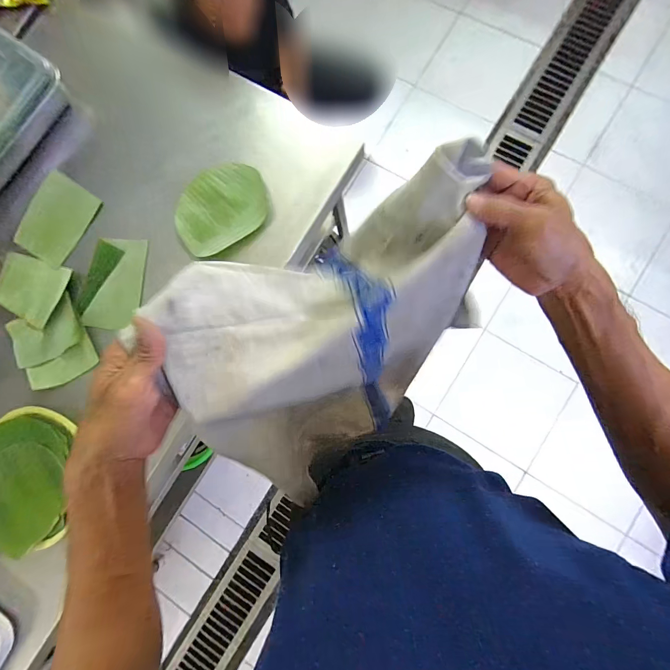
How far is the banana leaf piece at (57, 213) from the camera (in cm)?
72.8
